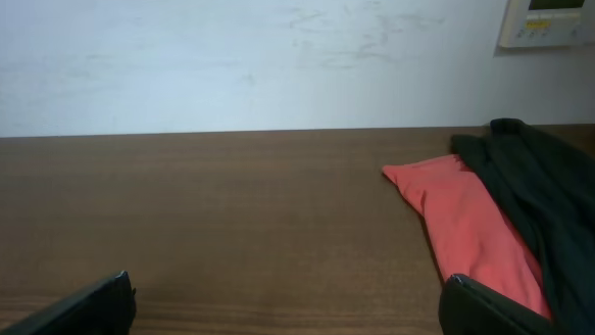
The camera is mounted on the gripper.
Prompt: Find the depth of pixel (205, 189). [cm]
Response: 46.4 cm

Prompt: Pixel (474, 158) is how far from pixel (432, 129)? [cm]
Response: 14.0 cm

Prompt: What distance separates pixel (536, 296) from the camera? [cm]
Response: 28.8 cm

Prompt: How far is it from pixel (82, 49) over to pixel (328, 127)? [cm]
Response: 45.9 cm

